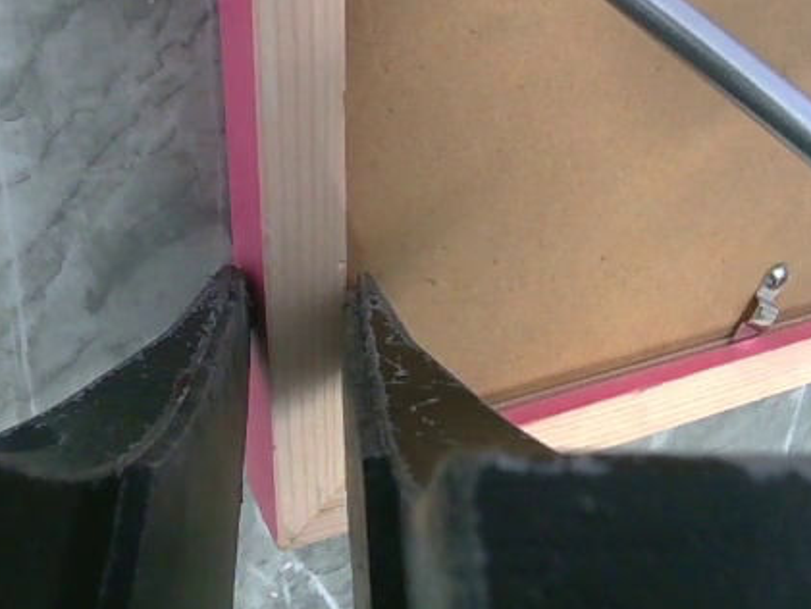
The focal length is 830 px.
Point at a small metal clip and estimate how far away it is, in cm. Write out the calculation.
Pixel: (761, 313)
Opposite edges: (746, 338), (787, 269)
Apparent span = sqrt((787 - 746)**2 + (338 - 269)**2) = 80 px
Actual span ~ 1.9 cm
Depth = focal length * actual span / apparent span = 830 * 1.9 / 80 = 19.7 cm
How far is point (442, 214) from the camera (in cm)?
15.6
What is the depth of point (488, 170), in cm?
15.6
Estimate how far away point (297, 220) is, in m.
0.133
